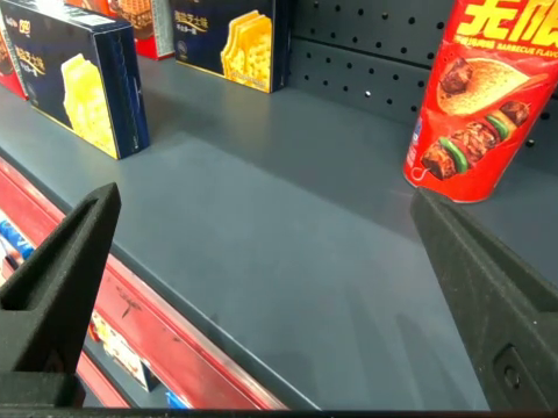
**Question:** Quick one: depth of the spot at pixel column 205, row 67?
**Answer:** Around 552 mm.

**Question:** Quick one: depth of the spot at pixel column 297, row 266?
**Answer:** Around 262 mm.

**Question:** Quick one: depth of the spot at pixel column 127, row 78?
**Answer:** Around 318 mm.

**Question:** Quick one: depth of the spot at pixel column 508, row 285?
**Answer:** Around 90 mm.

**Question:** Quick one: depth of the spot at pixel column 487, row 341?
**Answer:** Around 91 mm.

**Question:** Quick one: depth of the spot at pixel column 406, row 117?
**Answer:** Around 459 mm.

